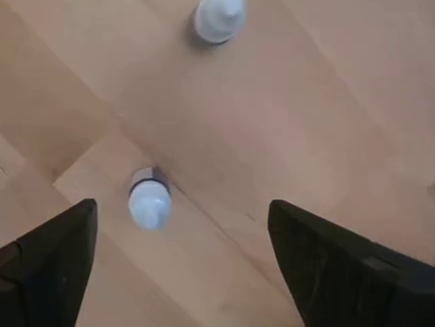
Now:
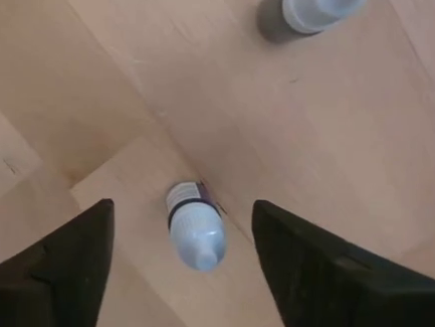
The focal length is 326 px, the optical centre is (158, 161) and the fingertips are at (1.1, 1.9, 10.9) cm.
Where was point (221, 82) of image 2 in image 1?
[163, 84]
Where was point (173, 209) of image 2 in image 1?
[131, 188]
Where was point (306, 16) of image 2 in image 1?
[210, 32]
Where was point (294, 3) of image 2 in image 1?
[200, 23]
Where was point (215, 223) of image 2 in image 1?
[162, 195]
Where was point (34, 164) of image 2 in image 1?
[20, 164]
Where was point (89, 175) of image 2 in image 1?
[68, 170]
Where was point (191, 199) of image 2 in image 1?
[145, 179]
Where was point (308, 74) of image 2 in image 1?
[231, 72]
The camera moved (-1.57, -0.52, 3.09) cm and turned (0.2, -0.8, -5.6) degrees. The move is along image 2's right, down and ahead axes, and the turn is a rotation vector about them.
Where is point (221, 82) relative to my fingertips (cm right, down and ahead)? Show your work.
In image 1: (163, 84)
Lens distortion: small
With the camera's turn undone = (163, 84) rotated by (-0.2, 0.8, 5.6) degrees = (175, 86)
Parallax in x = 175 - 221 = -46 px
Pixels from centre = 175 - 158 = 17 px
Depth = (focal length * move right - pixels from centre * move ahead) / parallax = (326 * (-1.57) - 17 * 3.09) / (-46) = (-511.82 - 52.53) / (-46) = -564.35 / (-46) = 12.3 cm
Right of the camera = (x - centre x) * depth / focal length = (221 - 158) * 12.3 / 326 = 2.4 cm
Down from the camera = (y - centre y) * depth / focal length = (82 - 161) * 12.3 / 326 = -3.0 cm
From the fingertips = (right, down, depth) - fingertips = (2.4, -3.0, 12.3) - (1.1, 1.9, 10.9) = (1.3, -4.9, 1.4) cm
If I closed now, would that point be between the fingertips? no
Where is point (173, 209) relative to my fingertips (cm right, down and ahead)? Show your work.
In image 1: (131, 188)
Lens distortion: small
With the camera's turn undone = (131, 188) rotated by (-0.2, 0.8, 5.6) degrees = (133, 187)
Parallax in x = 133 - 173 = -40 px
Pixels from centre = 133 - 158 = -25 px
Depth = (focal length * move right - pixels from centre * move ahead) / parallax = (326 * (-1.57) - (-25) * 3.09) / (-40) = (-511.82 - (-77.25)) / (-40) = -434.57 / (-40) = 10.9 cm
Right of the camera = (x - centre x) * depth / focal length = (173 - 158) * 10.9 / 326 = 0.5 cm
Down from the camera = (y - centre y) * depth / focal length = (209 - 161) * 10.9 / 326 = 1.6 cm
From the fingertips = (right, down, depth) - fingertips = (0.5, 1.6, 10.9) - (1.1, 1.9, 10.9) = (-0.6, -0.3, 0.0) cm
If I closed now, would that point be between the fingertips? yes
